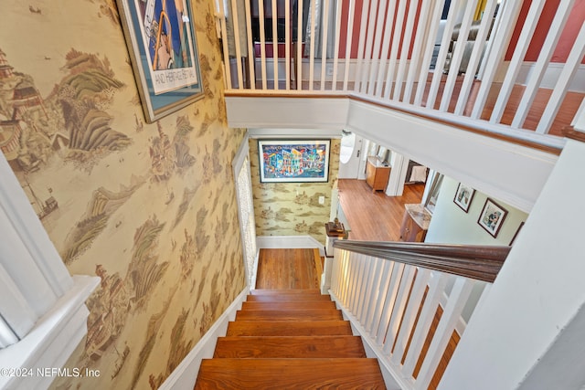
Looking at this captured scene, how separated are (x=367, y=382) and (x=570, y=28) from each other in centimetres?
340

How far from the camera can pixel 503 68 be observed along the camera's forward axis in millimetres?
2977

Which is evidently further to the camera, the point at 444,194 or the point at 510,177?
the point at 444,194

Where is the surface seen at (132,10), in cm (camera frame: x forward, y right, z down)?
(80, -51, -59)

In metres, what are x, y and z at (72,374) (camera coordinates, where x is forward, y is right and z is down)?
(0.60, -0.53, 0.43)

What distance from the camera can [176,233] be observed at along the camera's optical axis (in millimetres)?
1187

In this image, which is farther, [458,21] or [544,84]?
[458,21]

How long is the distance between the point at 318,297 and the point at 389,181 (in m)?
4.34

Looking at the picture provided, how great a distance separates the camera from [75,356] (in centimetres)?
61

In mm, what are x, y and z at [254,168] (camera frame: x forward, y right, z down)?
(4180, -630, -440)

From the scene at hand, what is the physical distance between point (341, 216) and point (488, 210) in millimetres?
3358

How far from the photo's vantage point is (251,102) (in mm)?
2111

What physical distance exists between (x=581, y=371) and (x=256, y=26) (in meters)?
3.40

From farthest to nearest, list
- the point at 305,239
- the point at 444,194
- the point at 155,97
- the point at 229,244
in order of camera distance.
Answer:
the point at 305,239
the point at 444,194
the point at 229,244
the point at 155,97

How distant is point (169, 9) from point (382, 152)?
21.0 ft

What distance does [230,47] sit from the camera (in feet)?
6.84

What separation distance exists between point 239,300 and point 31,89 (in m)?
2.55

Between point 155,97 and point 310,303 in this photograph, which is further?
point 310,303

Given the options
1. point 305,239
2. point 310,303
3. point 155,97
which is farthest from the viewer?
point 305,239

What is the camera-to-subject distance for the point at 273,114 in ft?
7.06

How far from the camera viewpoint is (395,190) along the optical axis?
650 cm

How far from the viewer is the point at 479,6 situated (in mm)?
3324

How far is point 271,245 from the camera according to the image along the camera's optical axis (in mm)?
4848
